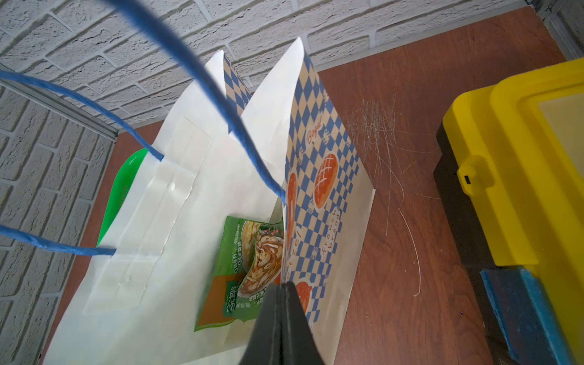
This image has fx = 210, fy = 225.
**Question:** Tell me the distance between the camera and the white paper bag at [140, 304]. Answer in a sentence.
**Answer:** It's about 0.211 metres away.

